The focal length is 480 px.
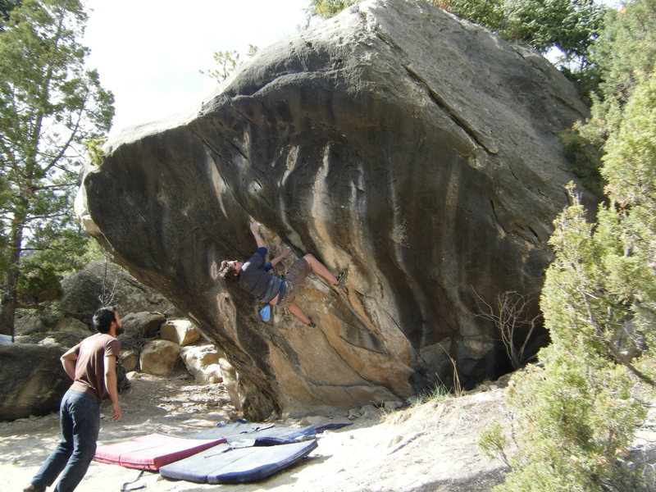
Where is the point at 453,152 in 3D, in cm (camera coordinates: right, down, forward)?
(152, -112, 582)

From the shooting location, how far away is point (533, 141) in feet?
22.4

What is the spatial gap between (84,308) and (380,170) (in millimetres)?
12389

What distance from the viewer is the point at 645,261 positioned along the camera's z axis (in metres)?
2.98

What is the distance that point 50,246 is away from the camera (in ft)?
39.7

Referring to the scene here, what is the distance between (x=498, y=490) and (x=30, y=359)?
9213 millimetres

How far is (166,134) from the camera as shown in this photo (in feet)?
21.9

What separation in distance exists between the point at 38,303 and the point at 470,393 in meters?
10.9

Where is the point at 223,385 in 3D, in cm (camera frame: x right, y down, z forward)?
(-264, 353, 1220)

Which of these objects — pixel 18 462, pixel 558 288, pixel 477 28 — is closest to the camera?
pixel 558 288

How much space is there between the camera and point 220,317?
7.88m

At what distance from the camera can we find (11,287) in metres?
11.3

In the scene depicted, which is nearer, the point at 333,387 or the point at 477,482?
the point at 477,482

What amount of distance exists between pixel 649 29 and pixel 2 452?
11.2 meters

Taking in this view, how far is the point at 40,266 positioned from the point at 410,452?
1094 centimetres

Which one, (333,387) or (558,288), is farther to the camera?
(333,387)

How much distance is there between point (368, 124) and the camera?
5.81 m

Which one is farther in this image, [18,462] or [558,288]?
[18,462]

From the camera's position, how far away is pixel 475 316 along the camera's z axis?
22.2ft

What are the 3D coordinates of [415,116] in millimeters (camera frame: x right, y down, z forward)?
(1030, -1532, 5699)

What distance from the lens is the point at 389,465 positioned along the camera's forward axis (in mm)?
4434

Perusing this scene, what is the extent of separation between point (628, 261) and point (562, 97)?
5.99 metres

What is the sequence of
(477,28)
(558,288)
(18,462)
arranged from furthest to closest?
1. (477,28)
2. (18,462)
3. (558,288)
